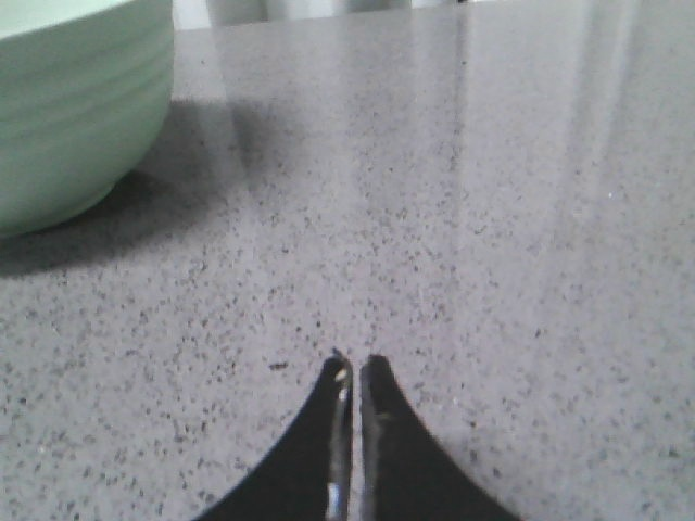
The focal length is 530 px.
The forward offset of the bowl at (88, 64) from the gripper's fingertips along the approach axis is 11.5 cm.
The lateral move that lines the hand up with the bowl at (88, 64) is 9.8 cm to the left.
